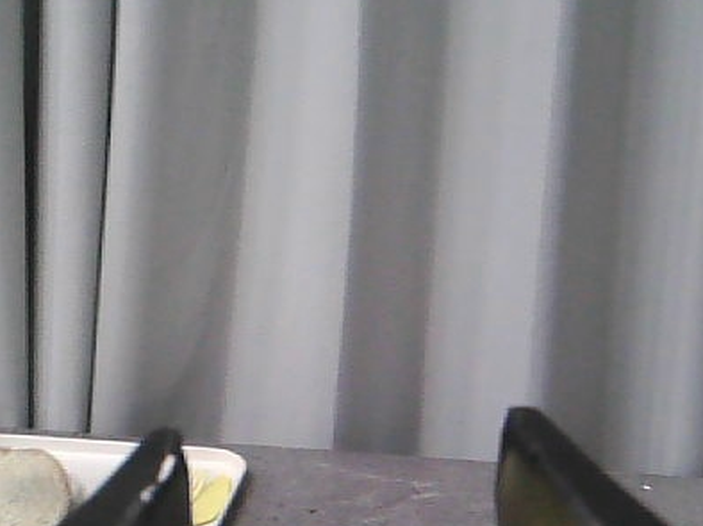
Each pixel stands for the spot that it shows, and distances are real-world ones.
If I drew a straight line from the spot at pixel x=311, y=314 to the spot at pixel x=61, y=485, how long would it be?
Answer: 11.0 inches
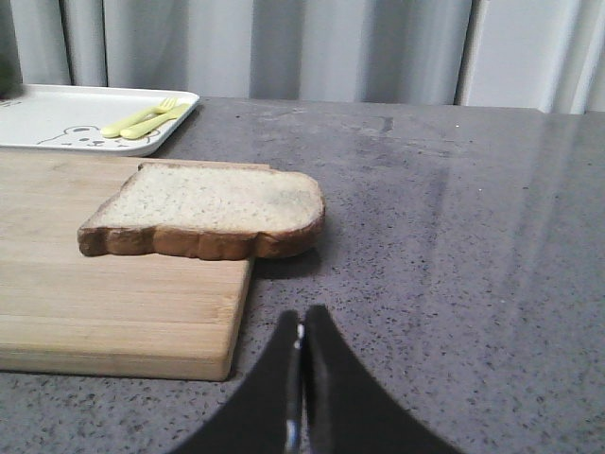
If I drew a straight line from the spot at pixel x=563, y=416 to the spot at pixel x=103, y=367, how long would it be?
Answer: 7.9 inches
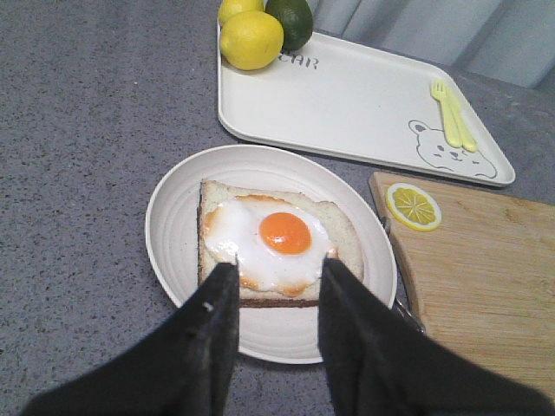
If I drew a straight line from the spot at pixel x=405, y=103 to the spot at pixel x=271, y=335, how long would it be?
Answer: 16.0 inches
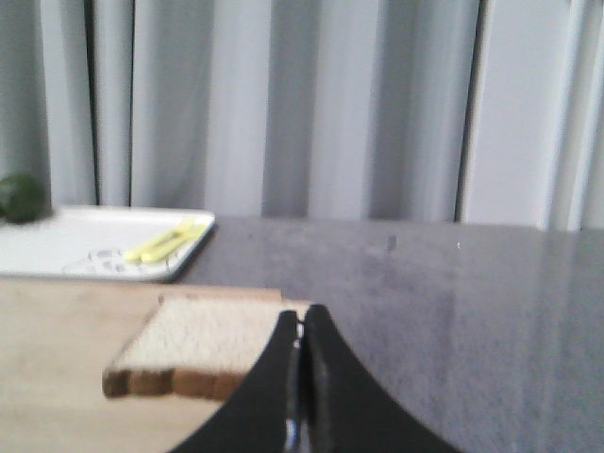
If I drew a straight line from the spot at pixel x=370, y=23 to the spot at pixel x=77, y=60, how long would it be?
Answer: 18.1 inches
